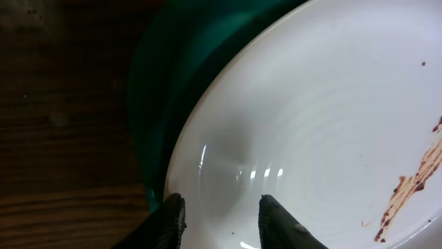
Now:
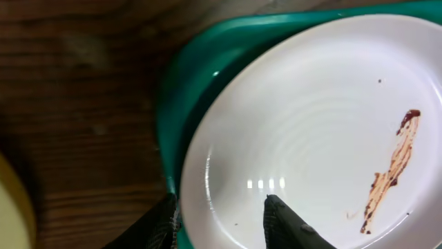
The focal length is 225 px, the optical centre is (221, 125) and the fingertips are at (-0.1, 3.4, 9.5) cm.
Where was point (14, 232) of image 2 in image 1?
out of view
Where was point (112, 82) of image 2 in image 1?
[73, 55]
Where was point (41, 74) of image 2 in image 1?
out of view
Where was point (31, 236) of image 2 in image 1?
out of view
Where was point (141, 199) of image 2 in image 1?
[118, 204]
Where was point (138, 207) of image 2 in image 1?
[115, 213]
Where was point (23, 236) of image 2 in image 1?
out of view
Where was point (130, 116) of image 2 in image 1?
[97, 102]
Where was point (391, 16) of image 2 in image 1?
out of view
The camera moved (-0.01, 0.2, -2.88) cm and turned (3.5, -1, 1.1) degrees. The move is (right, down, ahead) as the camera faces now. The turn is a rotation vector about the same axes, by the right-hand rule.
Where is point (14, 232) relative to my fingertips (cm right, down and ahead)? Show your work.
Match in image 1: out of view, so can't triangulate
Depth by eye ≈ 12.3 cm
Right of the camera ≈ -11.5 cm
Down from the camera ≈ 5.9 cm
Offset = (right, down, depth) − fingertips = (-11.5, 5.9, 12.3) − (-0.1, 3.4, 9.5) = (-11.4, 2.5, 2.8) cm
Would the fingertips close on that exact spot? no
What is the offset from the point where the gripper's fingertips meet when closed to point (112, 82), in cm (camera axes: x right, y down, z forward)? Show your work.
Match in image 1: (73, 55)
Lens distortion: small
With the camera's turn undone = (73, 55) rotated by (-3.5, 1, -1.1) degrees = (80, 73)
Shift in x = 80 − 112 = -32 px
Pixels from centre = 80 − 221 = -141 px
Depth = (focal length × move right − pixels from centre × move ahead) ÷ shift = (225 × (-0.01) − (-141) × (-2.88)) ÷ (-32) = (-2.25 − 406.08) ÷ (-32) = -408.33 ÷ (-32) = 12.8 cm
Right of the camera = (x − centre x) × depth ÷ focal length = (112 − 221) × 12.8 ÷ 225 = -6.2 cm
Down from the camera = (y − centre y) × depth ÷ focal length = (82 − 125) × 12.8 ÷ 225 = -2.4 cm
Offset = (right, down, depth) − fingertips = (-6.2, -2.4, 12.8) − (-0.1, 3.4, 9.5) = (-6.1, -5.8, 3.3) cm
Would the fingertips close on that exact spot? no
